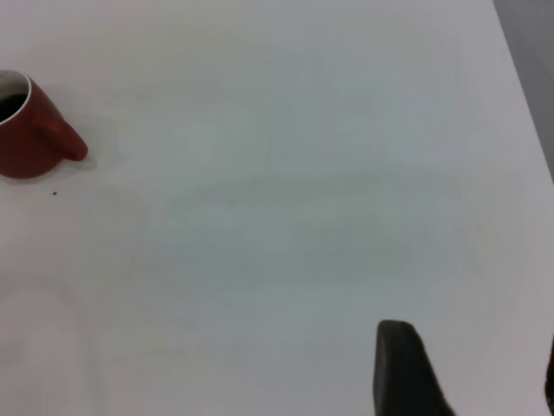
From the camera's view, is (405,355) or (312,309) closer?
(405,355)

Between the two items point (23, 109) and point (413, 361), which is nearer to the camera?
point (413, 361)

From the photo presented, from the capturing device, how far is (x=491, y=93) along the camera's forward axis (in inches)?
18.69

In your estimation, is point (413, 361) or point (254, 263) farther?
point (254, 263)

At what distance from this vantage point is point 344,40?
1.672 feet

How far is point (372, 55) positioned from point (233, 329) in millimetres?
290

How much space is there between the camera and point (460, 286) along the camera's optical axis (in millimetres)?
392

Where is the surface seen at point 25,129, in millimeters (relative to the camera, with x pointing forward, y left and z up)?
(400, 186, 62)

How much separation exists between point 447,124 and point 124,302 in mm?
307

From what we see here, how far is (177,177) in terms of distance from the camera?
1.452 ft

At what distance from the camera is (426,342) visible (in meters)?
0.373

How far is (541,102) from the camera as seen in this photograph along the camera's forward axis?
521 millimetres

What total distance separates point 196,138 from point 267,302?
0.162 metres

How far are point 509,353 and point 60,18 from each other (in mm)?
504

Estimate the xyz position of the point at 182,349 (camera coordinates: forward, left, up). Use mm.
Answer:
(374, 64, -97)

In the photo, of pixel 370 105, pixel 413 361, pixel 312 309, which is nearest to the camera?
pixel 413 361

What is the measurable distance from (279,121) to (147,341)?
216 mm

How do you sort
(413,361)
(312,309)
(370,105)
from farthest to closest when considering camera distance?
1. (370,105)
2. (312,309)
3. (413,361)

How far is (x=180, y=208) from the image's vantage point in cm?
42.9

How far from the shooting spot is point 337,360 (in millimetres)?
368

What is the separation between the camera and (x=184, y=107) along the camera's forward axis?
1.561 feet

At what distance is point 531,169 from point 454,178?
0.209ft

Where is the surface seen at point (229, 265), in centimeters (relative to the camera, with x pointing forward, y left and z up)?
(40.4, 3.3, -4.1)
